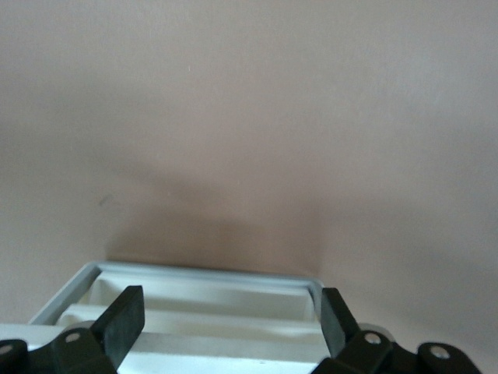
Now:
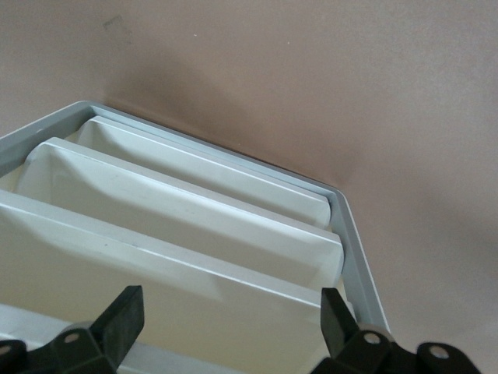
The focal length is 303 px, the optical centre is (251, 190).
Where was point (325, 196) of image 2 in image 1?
[306, 288]
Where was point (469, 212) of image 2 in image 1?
[432, 267]
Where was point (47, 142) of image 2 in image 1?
[68, 311]
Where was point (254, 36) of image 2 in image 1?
[212, 183]
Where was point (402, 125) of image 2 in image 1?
[347, 215]
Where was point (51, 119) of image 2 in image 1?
[68, 289]
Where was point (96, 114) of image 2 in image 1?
[101, 270]
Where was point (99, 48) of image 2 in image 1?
[97, 220]
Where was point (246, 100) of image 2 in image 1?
[219, 229]
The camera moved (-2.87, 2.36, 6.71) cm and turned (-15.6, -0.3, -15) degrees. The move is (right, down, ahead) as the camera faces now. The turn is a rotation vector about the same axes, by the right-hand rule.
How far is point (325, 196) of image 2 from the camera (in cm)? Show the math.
Match in image 1: (306, 288)
Lens distortion: small
Without the rotation = (306, 288) rotated by (15.6, 0.3, 15) degrees = (289, 214)
Disparity in x = 289 − 325 = -36 px
Pixels from centre = 289 − 251 = 38 px
Depth = (focal length × move right − pixels from centre × move ahead) ÷ disparity = (303 × (-2.87) − 38 × 6.71) ÷ (-36) = (-869.61 − 254.98) ÷ (-36) = -1124.59 ÷ (-36) = 31.2 cm
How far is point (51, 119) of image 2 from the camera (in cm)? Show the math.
Match in image 1: (68, 289)
Lens distortion: small
Without the rotation = (68, 289) rotated by (15.6, 0.3, 15) degrees = (67, 156)
Disparity in y = 156 − 119 = 37 px
Pixels from centre = 156 − 190 = -34 px
Depth = (focal length × move down − pixels from centre × move ahead) ÷ disparity = (303 × 2.36 − (-34) × 6.71) ÷ 37 = (715.08 − (-228.14)) ÷ 37 = 943.22 ÷ 37 = 25.5 cm
